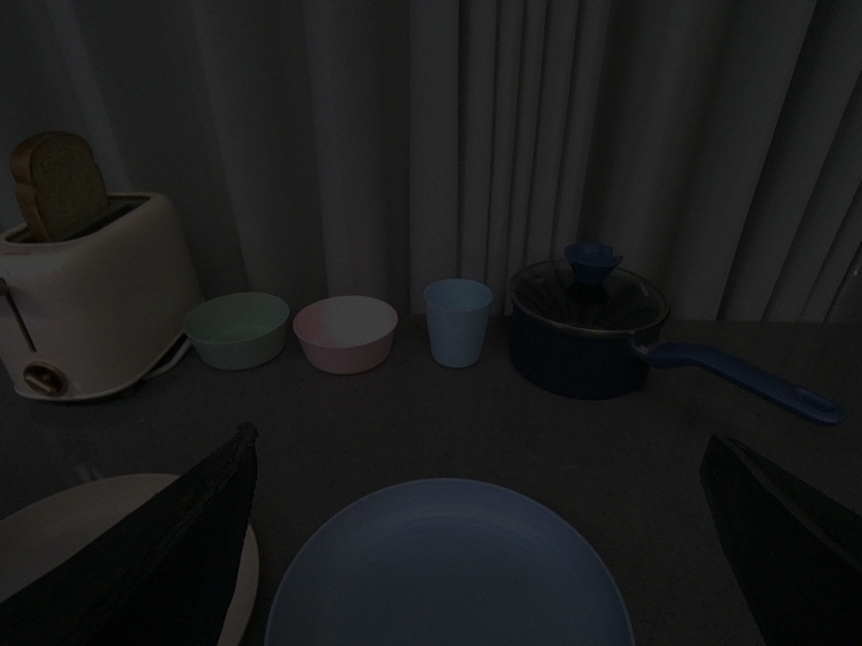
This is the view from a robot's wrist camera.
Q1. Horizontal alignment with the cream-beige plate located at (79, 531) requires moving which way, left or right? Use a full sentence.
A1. With respect to the fingers, the cream-beige plate located at (79, 531) is located on the left.

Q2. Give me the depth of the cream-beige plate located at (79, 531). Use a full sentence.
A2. In camera coordinates, the cream-beige plate located at (79, 531) has a depth of 39.9 centimeters.

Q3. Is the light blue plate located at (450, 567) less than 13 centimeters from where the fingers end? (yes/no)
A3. No.

